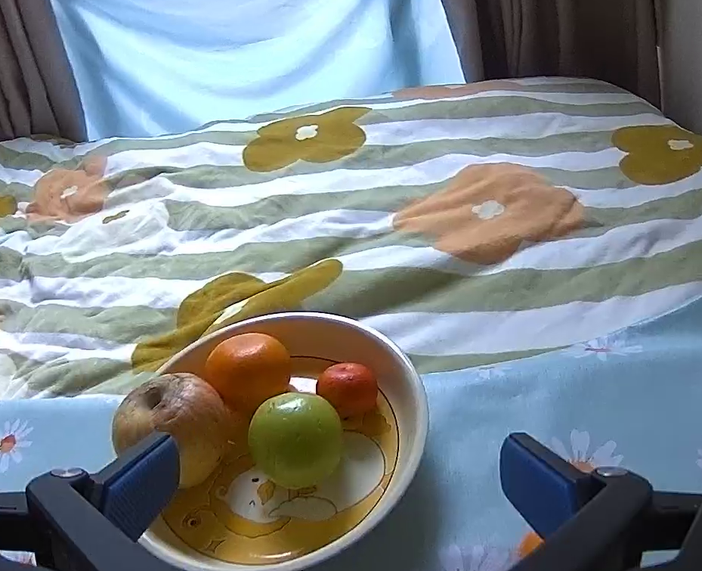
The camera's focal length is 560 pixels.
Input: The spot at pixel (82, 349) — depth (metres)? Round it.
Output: 0.78
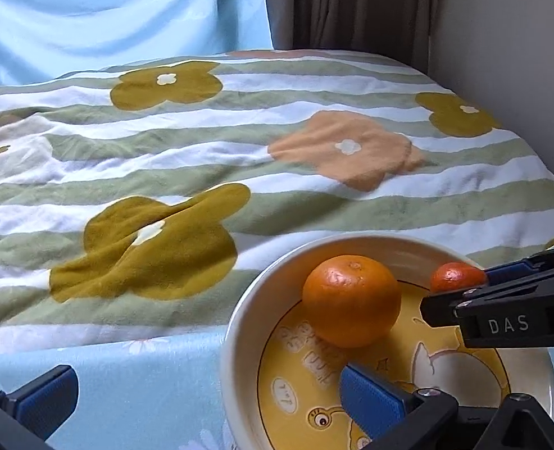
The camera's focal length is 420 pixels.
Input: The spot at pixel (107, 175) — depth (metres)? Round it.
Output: 0.70
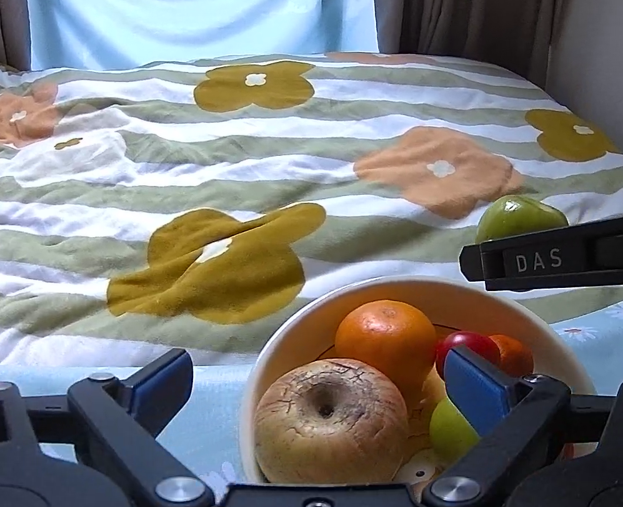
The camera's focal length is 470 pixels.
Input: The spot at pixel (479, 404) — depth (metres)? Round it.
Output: 0.12
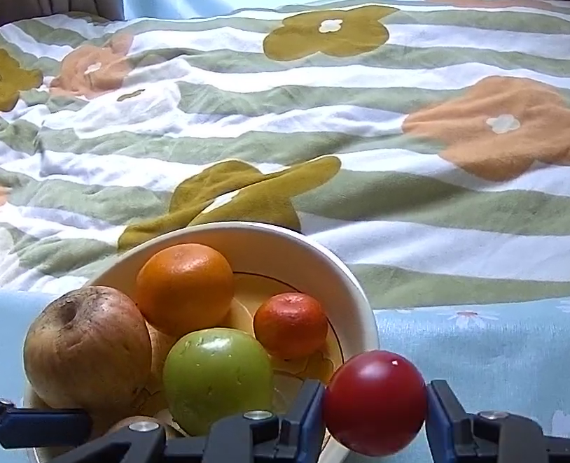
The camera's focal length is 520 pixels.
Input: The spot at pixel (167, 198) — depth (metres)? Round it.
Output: 0.76
